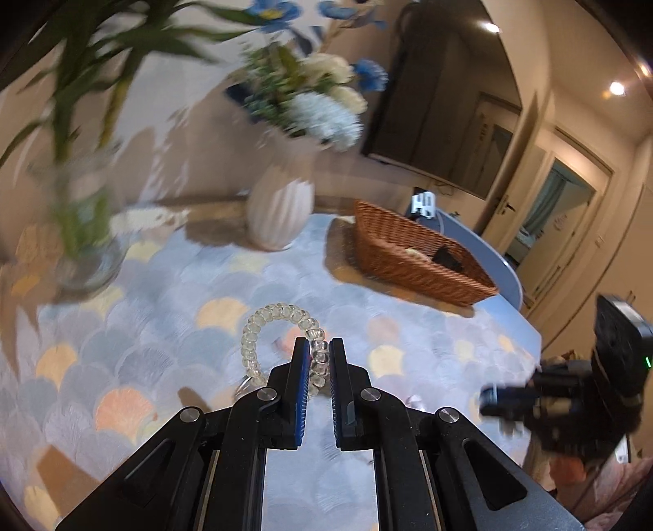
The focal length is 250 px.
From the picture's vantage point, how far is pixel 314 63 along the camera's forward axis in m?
0.220

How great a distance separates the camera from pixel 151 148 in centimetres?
25.7

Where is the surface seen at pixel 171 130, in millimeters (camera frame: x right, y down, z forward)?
(-209, -207, 261)

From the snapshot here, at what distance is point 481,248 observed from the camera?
577 millimetres

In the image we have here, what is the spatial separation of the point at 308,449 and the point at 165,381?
0.133 m

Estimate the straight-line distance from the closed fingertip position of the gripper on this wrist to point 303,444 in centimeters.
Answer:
10.9

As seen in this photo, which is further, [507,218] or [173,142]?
[507,218]

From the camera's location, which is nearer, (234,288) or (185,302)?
(185,302)

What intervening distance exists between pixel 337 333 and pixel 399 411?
210 millimetres

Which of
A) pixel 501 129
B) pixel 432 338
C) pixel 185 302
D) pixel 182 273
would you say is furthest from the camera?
pixel 501 129

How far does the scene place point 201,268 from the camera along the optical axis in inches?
11.32

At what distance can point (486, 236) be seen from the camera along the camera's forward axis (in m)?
1.603

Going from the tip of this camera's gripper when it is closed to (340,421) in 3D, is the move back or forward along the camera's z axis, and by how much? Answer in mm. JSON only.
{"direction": "back", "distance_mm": 58}

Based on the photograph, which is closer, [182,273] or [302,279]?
[182,273]

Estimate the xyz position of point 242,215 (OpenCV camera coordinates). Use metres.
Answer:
(-0.130, -0.105, 0.391)

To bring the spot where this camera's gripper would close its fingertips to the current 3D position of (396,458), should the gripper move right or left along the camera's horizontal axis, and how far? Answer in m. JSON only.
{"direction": "right", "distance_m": 0.020}

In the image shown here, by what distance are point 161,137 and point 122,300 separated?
0.736ft

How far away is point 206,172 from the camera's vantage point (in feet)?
1.125

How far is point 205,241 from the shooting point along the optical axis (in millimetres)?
328

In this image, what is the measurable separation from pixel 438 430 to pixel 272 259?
1.026 ft

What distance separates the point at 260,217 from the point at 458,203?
44.17 inches

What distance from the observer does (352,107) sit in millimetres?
269

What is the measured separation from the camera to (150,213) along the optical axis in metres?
0.291

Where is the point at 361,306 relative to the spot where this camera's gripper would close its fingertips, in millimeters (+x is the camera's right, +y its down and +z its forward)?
(53, 2, 200)

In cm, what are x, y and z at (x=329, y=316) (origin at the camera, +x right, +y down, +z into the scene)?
(0.9, 4.4, 29.7)

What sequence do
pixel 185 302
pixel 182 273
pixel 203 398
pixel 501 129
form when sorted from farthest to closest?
pixel 501 129 > pixel 182 273 > pixel 185 302 > pixel 203 398

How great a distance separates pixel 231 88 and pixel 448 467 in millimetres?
350
